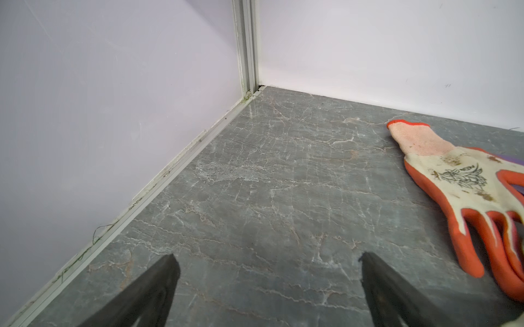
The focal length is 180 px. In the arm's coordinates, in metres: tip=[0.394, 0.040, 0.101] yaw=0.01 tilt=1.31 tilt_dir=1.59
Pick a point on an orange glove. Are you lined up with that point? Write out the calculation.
Orange glove: at (464, 177)
Where the gripper would land, going straight down: (266, 311)
Error right in the picture ~ 0.232 m
Error up in the picture ~ 0.110 m
Picture right, in the arm's axes = (cos(yaw), sin(yaw)) = (cos(0.01), sin(0.01)) = (1.000, 0.010)
Picture up, in the arm's axes = (-sin(yaw), cos(yaw)) = (-0.010, 1.000)
Move = error right * picture right + error up * picture up = 0.232 * (1.000, 0.010) + 0.110 * (-0.010, 1.000) = (0.231, 0.112) m
Target = tip + move = (0.394, 0.040) + (0.231, 0.112) = (0.625, 0.152) m
Length of the move = sqrt(0.231**2 + 0.112**2) = 0.257 m
Lined up (within 0.02 m)? 0.257 >= 0.02, so no
